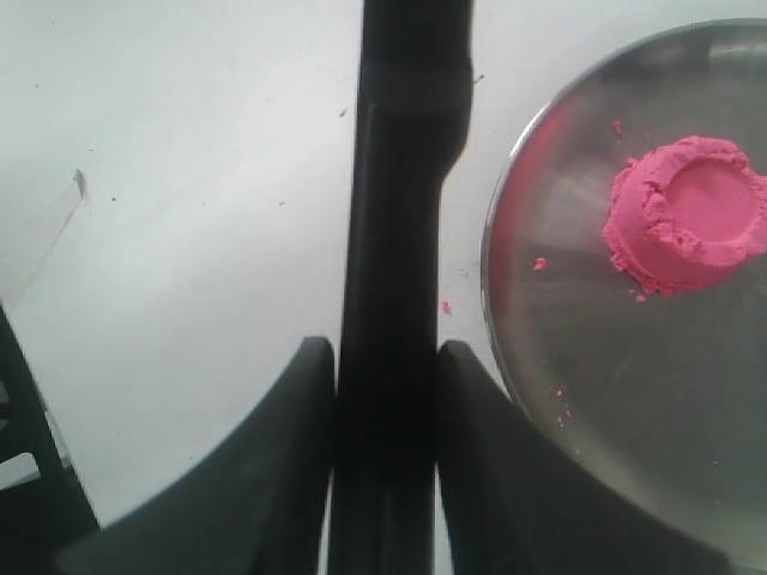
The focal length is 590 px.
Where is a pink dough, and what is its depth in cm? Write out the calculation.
Location: (689, 216)
Edges: (662, 146), (712, 283)
Size in pixels = sqrt((712 - 662)^2 + (283 - 146)^2) = 146 px
Physical size: about 7.3 cm
Distance = focal length * physical size / size in pixels = 590 * 7.3 / 146 = 29.5 cm
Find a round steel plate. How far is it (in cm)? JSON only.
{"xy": [565, 361], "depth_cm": 31.2}
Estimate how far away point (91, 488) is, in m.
0.32
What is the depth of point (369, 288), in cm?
11.6
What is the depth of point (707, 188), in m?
0.29
